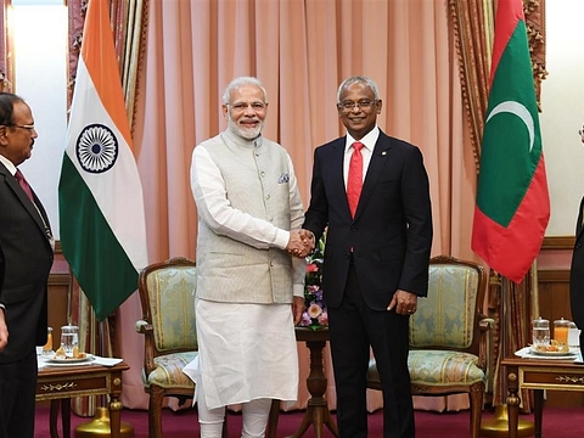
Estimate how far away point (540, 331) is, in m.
5.090
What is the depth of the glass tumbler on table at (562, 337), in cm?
507.4
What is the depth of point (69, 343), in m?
5.059
